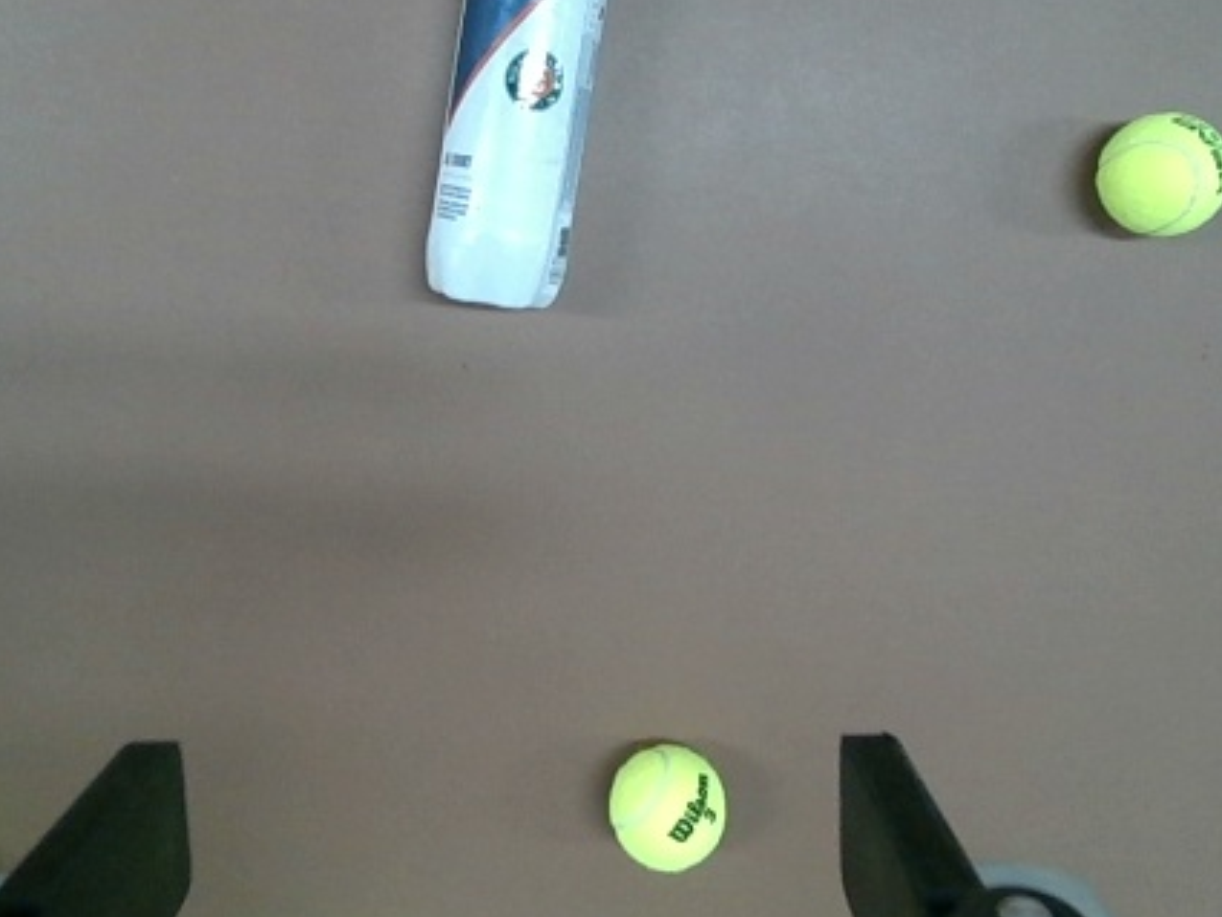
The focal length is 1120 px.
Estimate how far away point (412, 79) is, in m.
0.62
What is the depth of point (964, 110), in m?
0.63
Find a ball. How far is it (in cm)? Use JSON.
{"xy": [1165, 165], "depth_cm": 57.8}
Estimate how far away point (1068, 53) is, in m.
0.62
